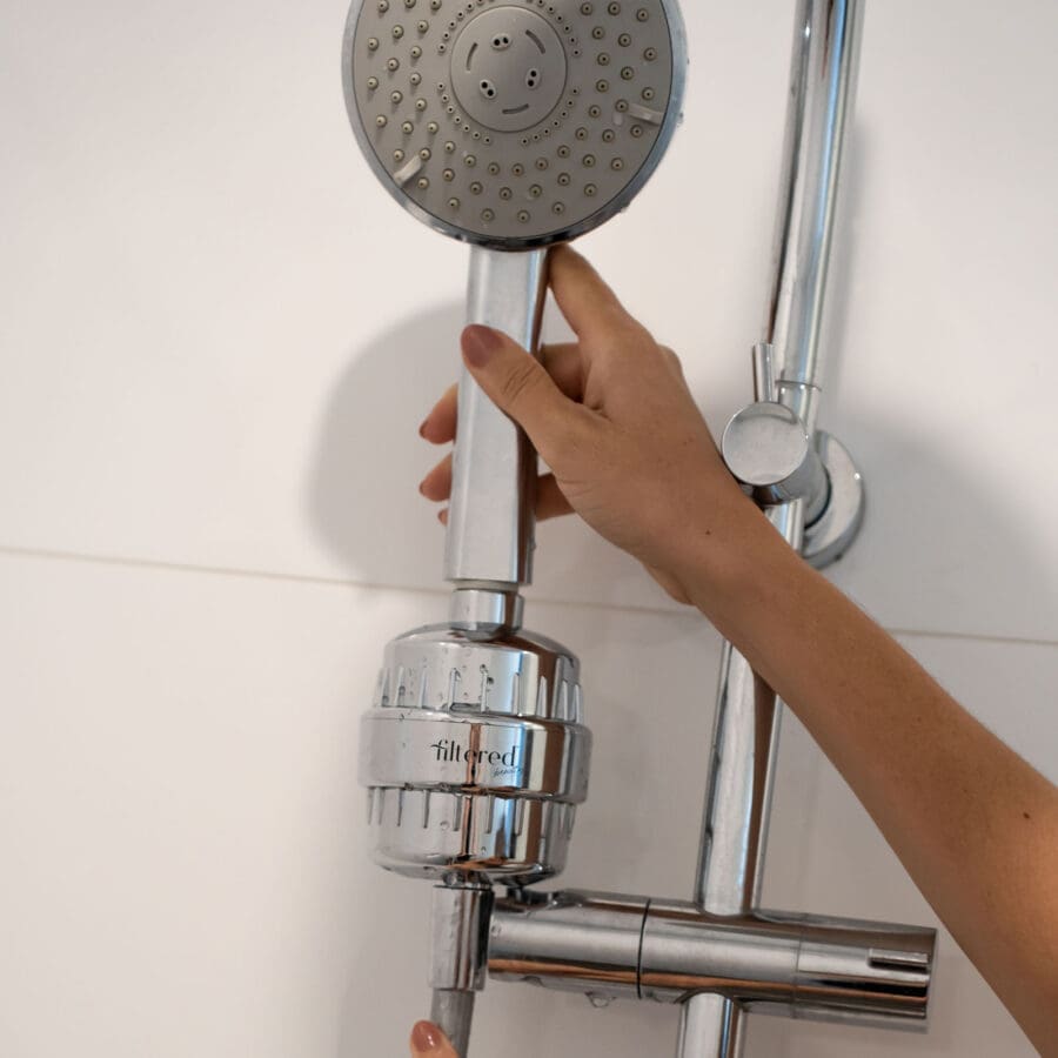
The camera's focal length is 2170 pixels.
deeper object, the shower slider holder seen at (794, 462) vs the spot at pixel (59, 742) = spot at pixel (59, 742)
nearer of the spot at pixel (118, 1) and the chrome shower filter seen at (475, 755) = chrome shower filter seen at (475, 755)
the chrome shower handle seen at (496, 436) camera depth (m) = 0.758
